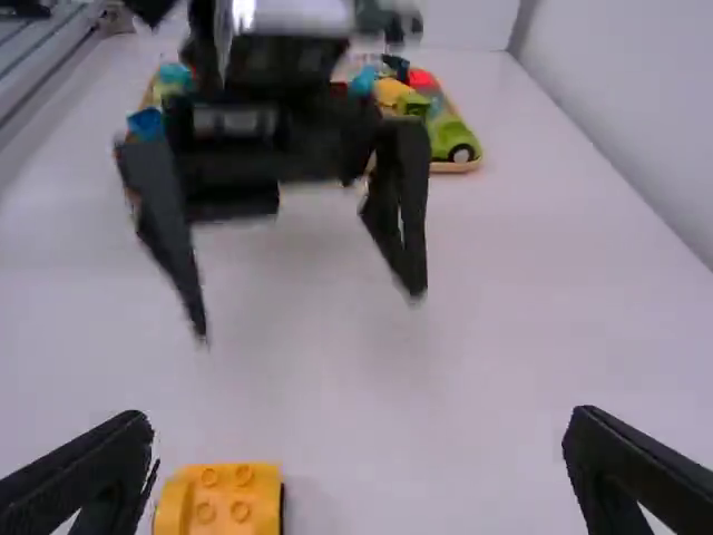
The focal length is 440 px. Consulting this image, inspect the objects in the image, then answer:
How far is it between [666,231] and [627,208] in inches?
1.66

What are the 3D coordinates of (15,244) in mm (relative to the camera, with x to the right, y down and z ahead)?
(-274, -23, 346)

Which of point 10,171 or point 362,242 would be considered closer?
point 362,242

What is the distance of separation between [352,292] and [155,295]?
147mm

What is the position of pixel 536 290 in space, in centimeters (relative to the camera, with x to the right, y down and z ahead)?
(14.6, 1.4, 35.8)

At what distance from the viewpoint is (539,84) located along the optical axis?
0.72 metres

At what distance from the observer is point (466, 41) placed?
75.7cm

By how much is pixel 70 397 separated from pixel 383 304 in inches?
8.35

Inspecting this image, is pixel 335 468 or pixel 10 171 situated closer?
pixel 335 468

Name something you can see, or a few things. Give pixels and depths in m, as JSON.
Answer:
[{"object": "yellow taxi", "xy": [225, 505], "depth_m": 0.206}]

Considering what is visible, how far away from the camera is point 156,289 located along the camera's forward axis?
32.6 cm

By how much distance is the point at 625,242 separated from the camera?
16.31 inches

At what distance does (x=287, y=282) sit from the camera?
341 millimetres

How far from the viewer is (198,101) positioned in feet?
0.62

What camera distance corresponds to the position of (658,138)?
48.3 centimetres

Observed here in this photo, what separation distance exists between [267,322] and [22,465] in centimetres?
15.6

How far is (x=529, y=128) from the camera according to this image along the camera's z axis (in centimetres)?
56.7
